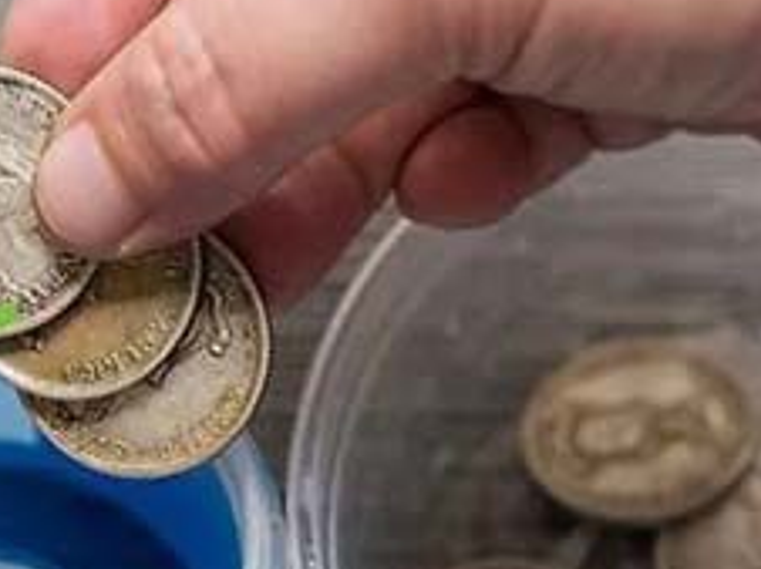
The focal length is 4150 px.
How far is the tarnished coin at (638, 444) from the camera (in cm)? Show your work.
Opposite edges: (518, 432), (758, 432)
True size ~ 3.2 cm
Size in pixels = 758 - 518 = 240 px
Depth = focal length * true size / size in pixels = 4150 * 3.2 / 240 = 55.3 cm
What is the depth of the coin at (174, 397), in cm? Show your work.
Opposite edges: (63, 455), (258, 285)
True size ~ 3.0 cm
Size in pixels = sqrt((258 - 63)**2 + (455 - 285)**2) = 259 px
Depth = focal length * true size / size in pixels = 4150 * 3.0 / 259 = 48.1 cm
